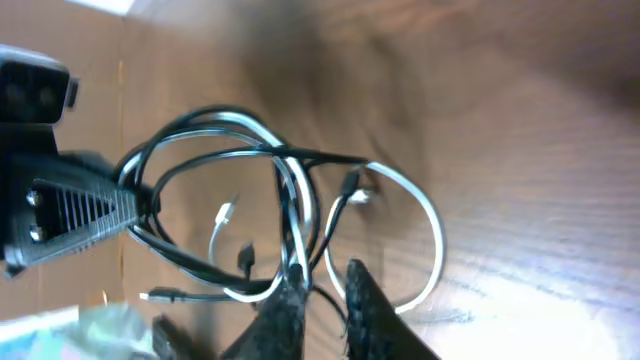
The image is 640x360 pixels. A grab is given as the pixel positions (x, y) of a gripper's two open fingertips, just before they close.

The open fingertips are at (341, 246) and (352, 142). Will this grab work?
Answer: Yes

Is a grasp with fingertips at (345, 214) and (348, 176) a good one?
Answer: No

